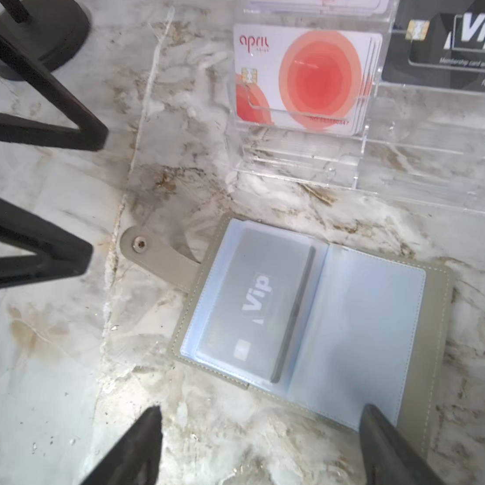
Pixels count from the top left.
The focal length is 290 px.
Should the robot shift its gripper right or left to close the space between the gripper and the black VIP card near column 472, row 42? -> right
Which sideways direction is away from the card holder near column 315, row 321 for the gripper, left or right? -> left
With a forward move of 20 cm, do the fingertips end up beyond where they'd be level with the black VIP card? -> yes
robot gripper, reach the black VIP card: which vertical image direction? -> up
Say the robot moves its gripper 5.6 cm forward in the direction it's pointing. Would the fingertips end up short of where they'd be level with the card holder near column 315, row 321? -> yes
